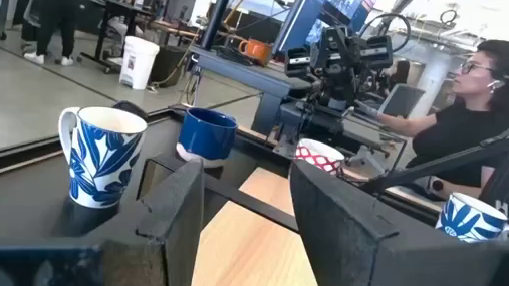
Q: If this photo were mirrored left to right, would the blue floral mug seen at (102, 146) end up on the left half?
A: no
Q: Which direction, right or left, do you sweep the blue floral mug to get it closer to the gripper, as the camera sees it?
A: right
